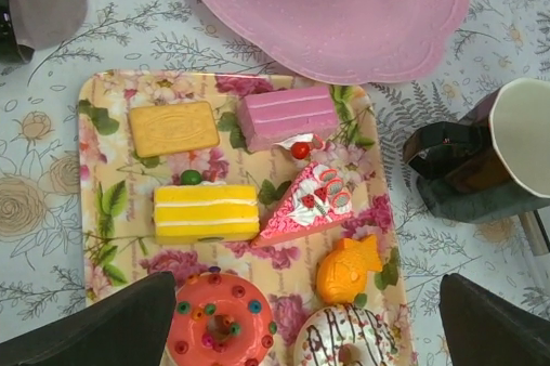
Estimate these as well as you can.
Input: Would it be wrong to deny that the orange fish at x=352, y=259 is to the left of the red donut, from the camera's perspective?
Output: no
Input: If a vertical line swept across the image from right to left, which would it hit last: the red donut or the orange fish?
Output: the red donut
